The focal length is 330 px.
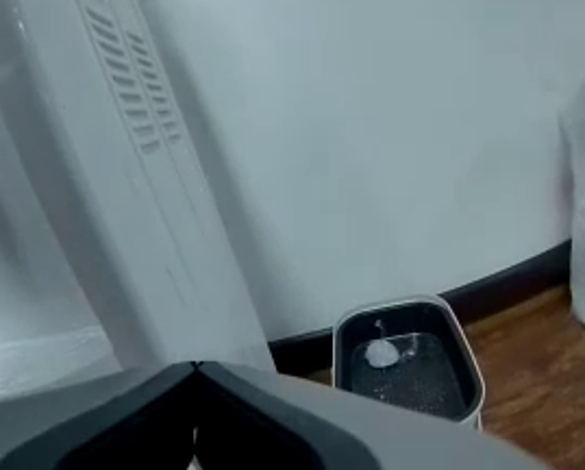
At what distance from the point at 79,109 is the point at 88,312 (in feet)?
0.387

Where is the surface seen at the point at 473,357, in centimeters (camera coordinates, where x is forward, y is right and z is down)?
(39.0, 22.6, 15.0)

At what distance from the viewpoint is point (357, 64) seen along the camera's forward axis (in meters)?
0.485

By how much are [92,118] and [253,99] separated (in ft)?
1.222

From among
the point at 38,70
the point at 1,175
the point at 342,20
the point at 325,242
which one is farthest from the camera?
the point at 325,242

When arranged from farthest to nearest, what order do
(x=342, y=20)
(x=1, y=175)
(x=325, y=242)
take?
(x=325, y=242) → (x=342, y=20) → (x=1, y=175)

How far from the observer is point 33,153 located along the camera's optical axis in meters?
0.113

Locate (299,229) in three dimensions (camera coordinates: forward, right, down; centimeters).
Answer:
(56.1, 1.1, -0.9)

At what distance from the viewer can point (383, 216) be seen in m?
0.575

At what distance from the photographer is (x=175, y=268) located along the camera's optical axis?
0.203m

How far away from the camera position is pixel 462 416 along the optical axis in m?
0.330

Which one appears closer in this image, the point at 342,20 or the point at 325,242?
the point at 342,20

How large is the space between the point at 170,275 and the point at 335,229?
407 millimetres

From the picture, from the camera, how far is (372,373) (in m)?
0.487

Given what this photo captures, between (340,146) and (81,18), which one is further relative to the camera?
(340,146)

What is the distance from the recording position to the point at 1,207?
0.143m

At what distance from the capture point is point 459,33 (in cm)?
48.7

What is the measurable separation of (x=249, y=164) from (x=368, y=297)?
1.090 feet

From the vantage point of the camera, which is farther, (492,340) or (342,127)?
(492,340)

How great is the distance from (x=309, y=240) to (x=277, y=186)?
0.365 feet

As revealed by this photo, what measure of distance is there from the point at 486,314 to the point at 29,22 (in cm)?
81.4

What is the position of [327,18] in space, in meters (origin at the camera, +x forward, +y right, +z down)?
(0.455, 0.068, -0.331)

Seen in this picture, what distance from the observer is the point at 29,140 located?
111 mm
